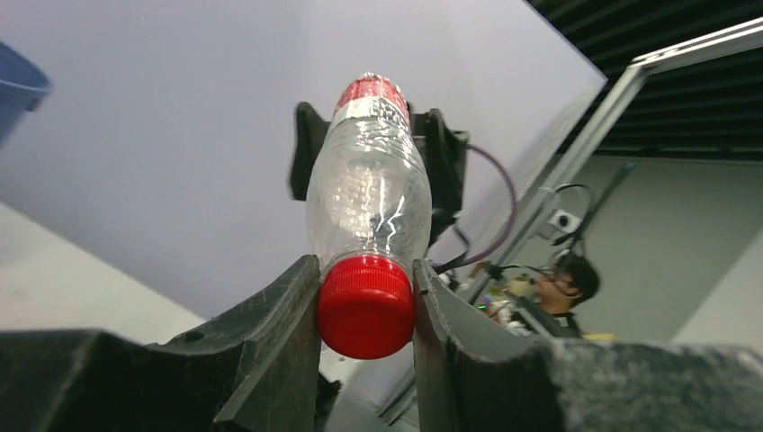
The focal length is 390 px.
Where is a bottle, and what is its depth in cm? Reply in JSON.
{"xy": [369, 193], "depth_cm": 14.8}
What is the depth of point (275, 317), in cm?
8.7
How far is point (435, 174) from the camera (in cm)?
27.6
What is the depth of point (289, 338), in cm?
8.8
